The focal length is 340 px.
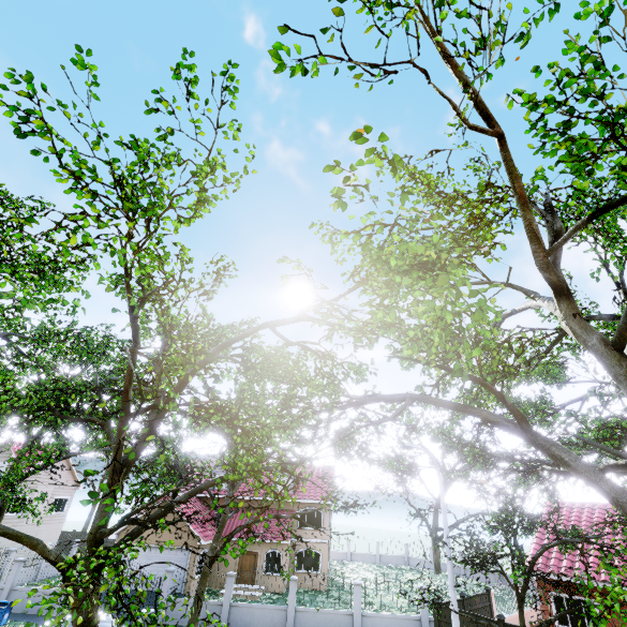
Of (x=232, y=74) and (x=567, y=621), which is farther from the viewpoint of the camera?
(x=567, y=621)

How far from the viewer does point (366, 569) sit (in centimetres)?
3821

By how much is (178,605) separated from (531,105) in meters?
26.9

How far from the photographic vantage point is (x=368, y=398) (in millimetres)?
8562

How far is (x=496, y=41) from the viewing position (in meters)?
5.14

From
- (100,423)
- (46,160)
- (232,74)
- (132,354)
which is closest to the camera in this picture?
(46,160)

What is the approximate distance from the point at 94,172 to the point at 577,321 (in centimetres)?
884

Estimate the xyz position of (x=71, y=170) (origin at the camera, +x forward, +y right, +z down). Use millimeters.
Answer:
(5900, -4081, -2414)

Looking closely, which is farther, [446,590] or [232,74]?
[446,590]

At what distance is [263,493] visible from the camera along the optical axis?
31336mm

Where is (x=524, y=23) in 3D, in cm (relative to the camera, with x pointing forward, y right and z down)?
(338, 216, -296)

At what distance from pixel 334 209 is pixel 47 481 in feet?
131

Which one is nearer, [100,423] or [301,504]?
[100,423]

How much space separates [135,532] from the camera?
9551 millimetres

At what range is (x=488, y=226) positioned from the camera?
337 inches

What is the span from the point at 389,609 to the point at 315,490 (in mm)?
10385

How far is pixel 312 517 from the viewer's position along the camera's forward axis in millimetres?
30420

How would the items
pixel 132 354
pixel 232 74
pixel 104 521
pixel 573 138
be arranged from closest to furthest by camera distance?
pixel 573 138 → pixel 104 521 → pixel 232 74 → pixel 132 354

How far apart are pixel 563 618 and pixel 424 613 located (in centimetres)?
667

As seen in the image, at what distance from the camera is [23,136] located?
5539 mm

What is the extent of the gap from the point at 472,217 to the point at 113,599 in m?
10.9

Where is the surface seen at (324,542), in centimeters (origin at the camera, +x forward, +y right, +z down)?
(2943, 99, 1948)

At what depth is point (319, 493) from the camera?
103 ft
